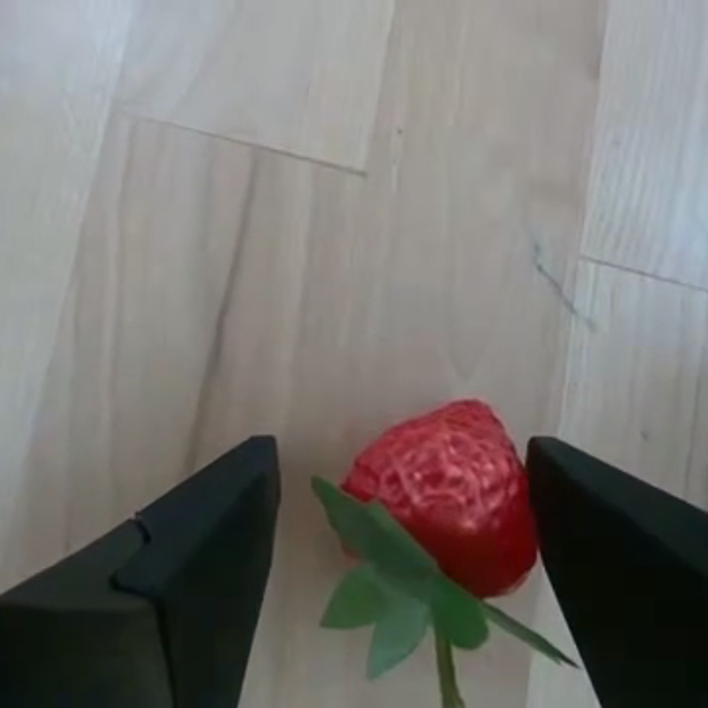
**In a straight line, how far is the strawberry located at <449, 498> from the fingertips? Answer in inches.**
About 0.6 inches.

